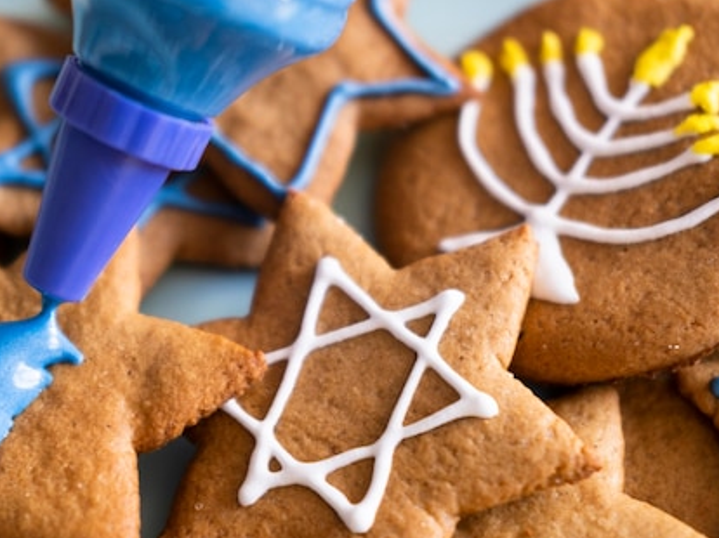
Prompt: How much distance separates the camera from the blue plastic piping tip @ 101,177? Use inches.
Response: 10.4 inches

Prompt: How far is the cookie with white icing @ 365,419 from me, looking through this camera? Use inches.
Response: 11.4 inches

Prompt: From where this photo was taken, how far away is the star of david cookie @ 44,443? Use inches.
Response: 11.2 inches

